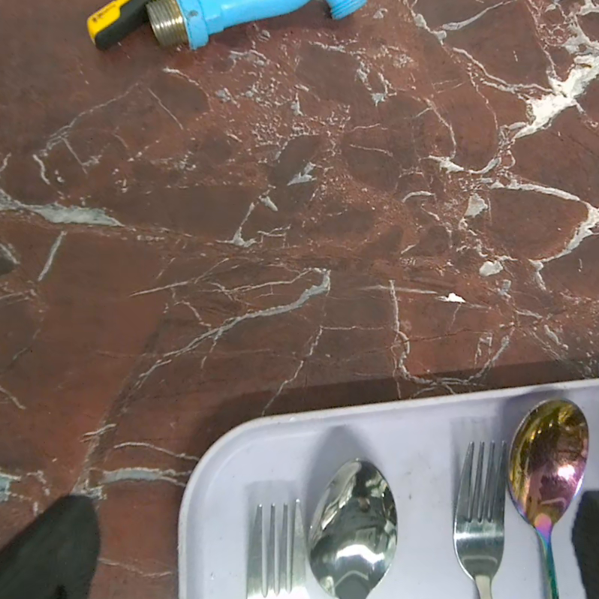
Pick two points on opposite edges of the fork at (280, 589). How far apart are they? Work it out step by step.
Actual span ≈ 2.3 cm
Edges: (247, 589), (306, 589)
Span in the image = 306 − 247 = 59 px
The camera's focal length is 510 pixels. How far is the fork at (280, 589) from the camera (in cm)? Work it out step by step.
Depth = focal length × actual span ÷ span in the image = 510 × 2.3 ÷ 59 = 19.9 cm
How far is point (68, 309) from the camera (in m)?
0.21
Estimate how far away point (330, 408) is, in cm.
22.7
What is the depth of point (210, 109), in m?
0.25
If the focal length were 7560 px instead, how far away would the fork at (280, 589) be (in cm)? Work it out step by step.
Depth = focal length × actual span ÷ span in the image = 7560 × 2.3 ÷ 59 = 294.7 cm
